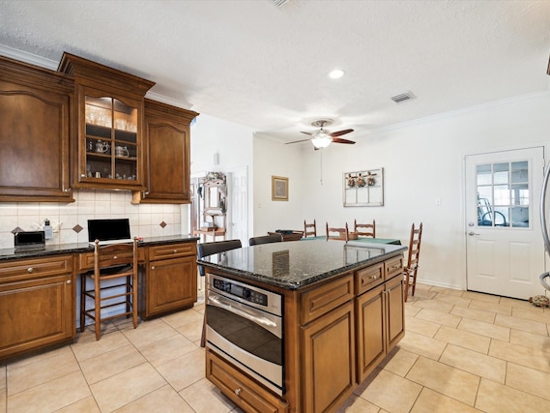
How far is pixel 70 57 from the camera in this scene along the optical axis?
2484 millimetres

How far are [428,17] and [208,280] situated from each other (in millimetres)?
2532

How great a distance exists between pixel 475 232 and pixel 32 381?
5143 mm

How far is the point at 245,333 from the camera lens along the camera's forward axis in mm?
1581

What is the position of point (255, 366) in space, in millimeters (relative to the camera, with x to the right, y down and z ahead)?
(-107, 870, 1513)

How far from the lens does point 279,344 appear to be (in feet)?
4.54

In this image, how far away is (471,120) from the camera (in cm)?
406

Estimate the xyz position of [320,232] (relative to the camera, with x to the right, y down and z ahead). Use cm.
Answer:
(96, 55, 590)

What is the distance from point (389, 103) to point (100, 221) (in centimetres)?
393

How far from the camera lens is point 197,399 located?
1.82 metres

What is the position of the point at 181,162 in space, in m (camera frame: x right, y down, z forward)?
(-1.21, -0.57, 3.56)

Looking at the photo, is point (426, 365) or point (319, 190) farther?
point (319, 190)

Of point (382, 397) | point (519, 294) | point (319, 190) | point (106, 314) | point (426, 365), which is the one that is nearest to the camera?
point (382, 397)

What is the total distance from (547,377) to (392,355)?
1.04 meters

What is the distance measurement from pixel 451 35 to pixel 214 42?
79.5 inches

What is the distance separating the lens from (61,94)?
2.64m

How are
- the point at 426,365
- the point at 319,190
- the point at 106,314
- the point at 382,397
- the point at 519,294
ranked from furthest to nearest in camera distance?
the point at 319,190
the point at 519,294
the point at 106,314
the point at 426,365
the point at 382,397

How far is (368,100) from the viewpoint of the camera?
373cm

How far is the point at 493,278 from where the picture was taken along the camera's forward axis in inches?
153

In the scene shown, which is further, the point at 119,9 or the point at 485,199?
the point at 485,199

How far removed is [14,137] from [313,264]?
2784 mm

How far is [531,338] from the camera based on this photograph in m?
2.63

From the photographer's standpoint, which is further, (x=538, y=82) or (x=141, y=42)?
(x=538, y=82)
